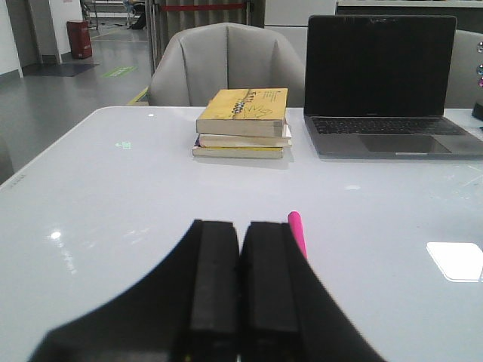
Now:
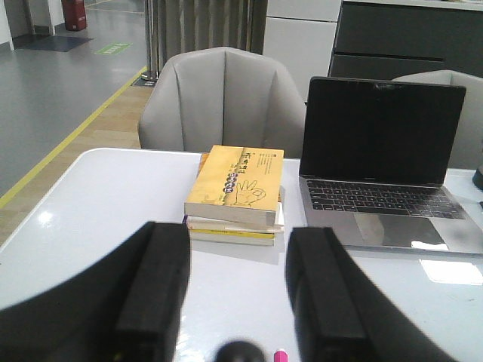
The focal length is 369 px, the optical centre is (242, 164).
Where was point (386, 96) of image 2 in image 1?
[381, 29]
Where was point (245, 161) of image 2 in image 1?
[251, 96]
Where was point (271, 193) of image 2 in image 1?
[277, 110]
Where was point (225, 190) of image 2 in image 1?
[233, 111]
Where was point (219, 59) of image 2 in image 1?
[221, 32]
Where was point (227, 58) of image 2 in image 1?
[229, 31]
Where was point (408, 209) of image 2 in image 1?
[410, 130]
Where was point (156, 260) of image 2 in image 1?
on the gripper
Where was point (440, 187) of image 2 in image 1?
[440, 117]
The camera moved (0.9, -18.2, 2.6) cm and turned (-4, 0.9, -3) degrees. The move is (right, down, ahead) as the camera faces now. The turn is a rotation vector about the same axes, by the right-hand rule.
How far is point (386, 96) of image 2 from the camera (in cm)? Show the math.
Match in image 1: (381, 29)
Lens distortion: small
Without the rotation = (381, 29) rotated by (4, -0.9, 3) degrees = (386, 7)
Shift in y = 7 - 96 = -89 px
Pixels from centre = 7 - 164 = -157 px
Depth = (focal length * move down - pixels from centre * move ahead) / shift = (369 * (-18.2) - (-157) * 2.6) / (-89) = (-6715.8 - (-408.2)) / (-89) = -6307.6 / (-89) = 70.9 cm
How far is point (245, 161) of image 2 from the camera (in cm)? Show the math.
Match in image 1: (251, 96)
Lens distortion: small
Without the rotation = (251, 96) rotated by (4, -0.9, 3) degrees = (250, 69)
Shift in y = 69 - 161 = -92 px
Pixels from centre = 69 - 164 = -95 px
Depth = (focal length * move down - pixels from centre * move ahead) / shift = (369 * (-18.2) - (-95) * 2.6) / (-92) = (-6715.8 - (-247)) / (-92) = -6468.8 / (-92) = 70.3 cm
